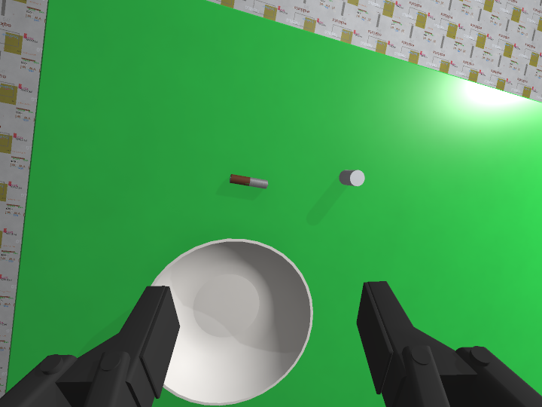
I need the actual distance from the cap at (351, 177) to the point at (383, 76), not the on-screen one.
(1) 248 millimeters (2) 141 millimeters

2

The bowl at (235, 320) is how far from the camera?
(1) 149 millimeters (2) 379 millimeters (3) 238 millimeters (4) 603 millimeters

2

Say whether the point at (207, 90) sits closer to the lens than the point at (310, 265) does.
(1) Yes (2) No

1

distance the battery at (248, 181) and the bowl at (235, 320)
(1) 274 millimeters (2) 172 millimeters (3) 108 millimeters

2

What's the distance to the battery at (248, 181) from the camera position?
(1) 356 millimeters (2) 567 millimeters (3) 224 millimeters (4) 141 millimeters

1

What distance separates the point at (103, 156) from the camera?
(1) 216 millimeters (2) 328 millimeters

2

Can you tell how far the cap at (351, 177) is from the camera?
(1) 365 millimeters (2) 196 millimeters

1

